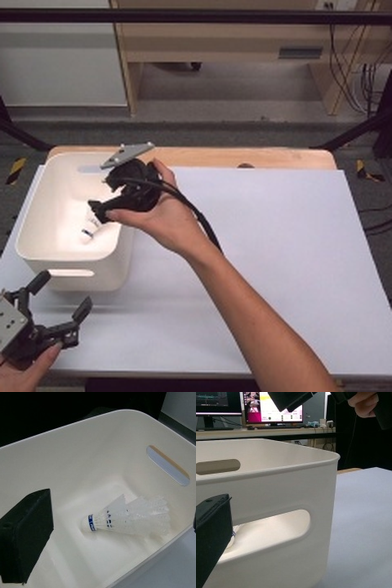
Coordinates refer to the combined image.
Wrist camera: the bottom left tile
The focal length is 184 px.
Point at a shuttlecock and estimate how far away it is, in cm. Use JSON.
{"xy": [127, 516], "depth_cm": 27.1}
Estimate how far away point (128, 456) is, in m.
0.32
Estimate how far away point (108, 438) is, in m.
0.28
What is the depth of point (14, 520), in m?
0.07
